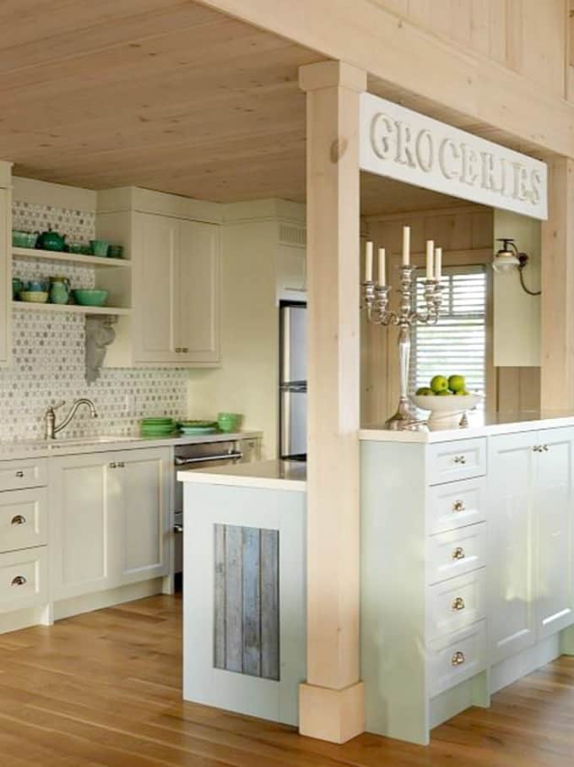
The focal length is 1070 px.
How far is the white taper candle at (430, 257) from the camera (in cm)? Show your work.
Edges: (430, 240), (430, 280)
Real size ≈ 15.7 cm
Size in pixels = 280 − 240 = 40 px
Depth = focal length × real size / size in pixels = 1070 × 15.7 / 40 = 420.0 cm
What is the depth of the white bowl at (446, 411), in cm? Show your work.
Edges: (412, 401), (480, 399)
Real size ≈ 27.6 cm
Size in pixels = √((480 − 412)² + (401 − 399)²) = 68 px
Depth = focal length × real size / size in pixels = 1070 × 27.6 / 68 = 434.3 cm
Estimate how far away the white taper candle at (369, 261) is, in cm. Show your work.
Edges: (369, 241), (368, 282)
Real size ≈ 15.8 cm
Size in pixels = √((369 − 368)² + (282 − 241)²) = 41 px
Depth = focal length × real size / size in pixels = 1070 × 15.8 / 41 = 412.3 cm
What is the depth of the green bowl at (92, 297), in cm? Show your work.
Edges: (71, 295), (108, 296)
Real size ≈ 20.7 cm
Size in pixels = √((108 − 71)² + (296 − 295)²) = 37 px
Depth = focal length × real size / size in pixels = 1070 × 20.7 / 37 = 598.6 cm
